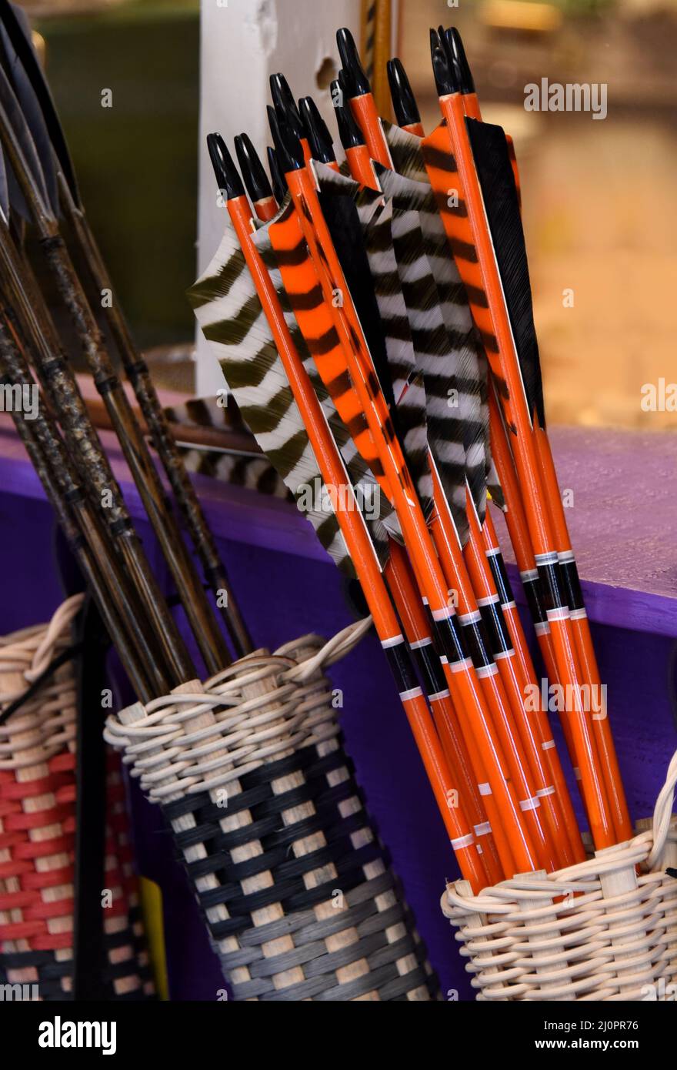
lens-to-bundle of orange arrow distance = 62 cm.
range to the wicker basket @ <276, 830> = 66 cm.
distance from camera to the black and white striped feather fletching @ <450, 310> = 63 cm.
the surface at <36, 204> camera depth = 70 cm.
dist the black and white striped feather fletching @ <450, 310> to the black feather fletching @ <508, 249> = 3 cm.
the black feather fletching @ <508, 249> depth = 62 cm.
